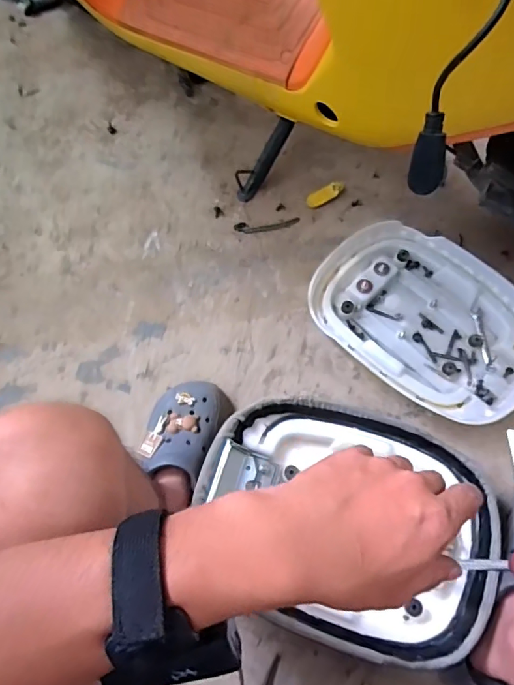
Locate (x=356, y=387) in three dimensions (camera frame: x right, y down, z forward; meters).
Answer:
(0.155, 0.071, 0.763)

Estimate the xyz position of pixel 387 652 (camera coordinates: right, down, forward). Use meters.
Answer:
(0.147, 0.348, 0.550)

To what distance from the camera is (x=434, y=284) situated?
0.818 m

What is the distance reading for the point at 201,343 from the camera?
797 mm

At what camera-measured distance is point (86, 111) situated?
101.6 centimetres

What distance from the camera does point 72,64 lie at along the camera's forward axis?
106.7cm

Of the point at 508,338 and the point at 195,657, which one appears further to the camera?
the point at 508,338

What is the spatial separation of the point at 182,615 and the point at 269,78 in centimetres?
72.1

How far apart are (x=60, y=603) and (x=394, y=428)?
1.663 feet

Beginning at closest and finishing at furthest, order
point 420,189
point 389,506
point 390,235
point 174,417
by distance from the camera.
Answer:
point 389,506
point 420,189
point 174,417
point 390,235

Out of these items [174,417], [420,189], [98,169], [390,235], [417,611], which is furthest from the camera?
[98,169]

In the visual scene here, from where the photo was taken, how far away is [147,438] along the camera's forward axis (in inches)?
26.95

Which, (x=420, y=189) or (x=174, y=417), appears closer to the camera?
(x=420, y=189)

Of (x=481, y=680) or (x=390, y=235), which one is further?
(x=390, y=235)

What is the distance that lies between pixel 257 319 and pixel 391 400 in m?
0.251

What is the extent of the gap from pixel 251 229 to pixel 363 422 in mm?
426

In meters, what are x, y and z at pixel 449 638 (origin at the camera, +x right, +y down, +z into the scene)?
(0.220, 0.339, 0.559)

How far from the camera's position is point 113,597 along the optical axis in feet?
0.700

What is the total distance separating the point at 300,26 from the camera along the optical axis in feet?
2.359

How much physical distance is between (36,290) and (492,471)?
2.570 feet

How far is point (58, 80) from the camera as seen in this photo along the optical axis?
3.456 ft

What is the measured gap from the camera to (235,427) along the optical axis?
639mm

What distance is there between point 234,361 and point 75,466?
51.3 centimetres
